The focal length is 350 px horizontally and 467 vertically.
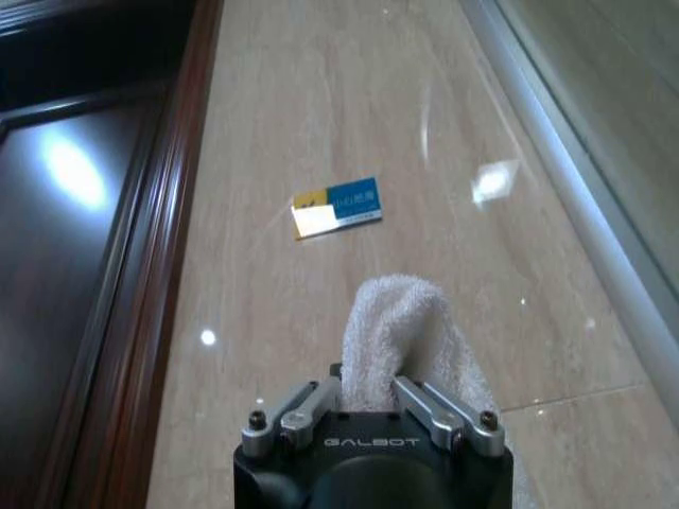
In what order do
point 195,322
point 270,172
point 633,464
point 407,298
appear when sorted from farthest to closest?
1. point 270,172
2. point 195,322
3. point 633,464
4. point 407,298

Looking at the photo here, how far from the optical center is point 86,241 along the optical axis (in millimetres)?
656

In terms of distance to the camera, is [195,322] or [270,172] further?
[270,172]

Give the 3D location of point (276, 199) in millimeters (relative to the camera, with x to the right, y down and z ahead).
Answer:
(-97, -65, 506)

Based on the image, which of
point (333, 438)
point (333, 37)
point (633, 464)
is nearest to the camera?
point (333, 438)

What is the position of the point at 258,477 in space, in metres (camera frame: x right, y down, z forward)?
(-0.027, 0.054, 0.112)

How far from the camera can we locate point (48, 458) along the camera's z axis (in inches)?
18.65

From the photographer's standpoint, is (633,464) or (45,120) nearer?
(633,464)

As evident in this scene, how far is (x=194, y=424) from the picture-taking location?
372 millimetres

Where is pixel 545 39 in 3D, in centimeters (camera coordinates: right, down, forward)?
(31.1, -25.0, 52.3)

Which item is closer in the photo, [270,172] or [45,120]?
[270,172]

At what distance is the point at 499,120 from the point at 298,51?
15.48 inches

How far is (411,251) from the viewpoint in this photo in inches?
17.01

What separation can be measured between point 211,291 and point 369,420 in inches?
14.18

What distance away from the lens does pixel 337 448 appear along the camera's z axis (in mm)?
126

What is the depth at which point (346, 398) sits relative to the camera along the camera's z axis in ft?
0.550

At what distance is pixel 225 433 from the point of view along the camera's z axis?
36.2 cm

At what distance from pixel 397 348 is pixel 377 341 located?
0.035 feet

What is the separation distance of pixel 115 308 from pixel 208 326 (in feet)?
0.834

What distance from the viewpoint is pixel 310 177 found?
1.692ft

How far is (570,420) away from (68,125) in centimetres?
110.8

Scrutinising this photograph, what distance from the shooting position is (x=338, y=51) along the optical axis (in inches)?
26.13

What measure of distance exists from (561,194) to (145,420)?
1.711 ft
